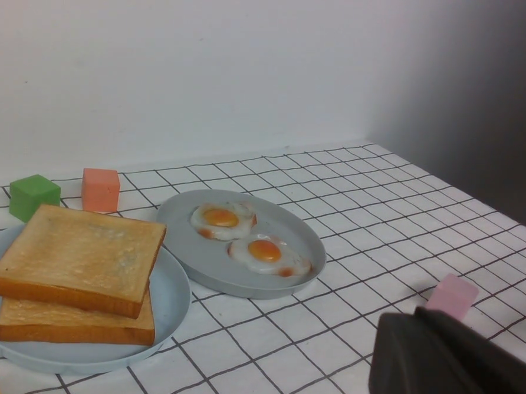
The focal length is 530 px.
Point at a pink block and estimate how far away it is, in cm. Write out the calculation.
Position in the image: (454, 293)
Edges: (434, 289), (470, 306)
Apparent size = √((470 − 434)² + (306 − 289)²) = 40 px
Actual size ≈ 4.0 cm
Distance from the camera = focal length × actual size ÷ apparent size = 530 × 4.0 ÷ 40 = 53.0 cm
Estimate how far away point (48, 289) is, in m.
0.406
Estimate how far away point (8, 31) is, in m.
0.531
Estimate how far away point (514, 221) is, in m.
0.904
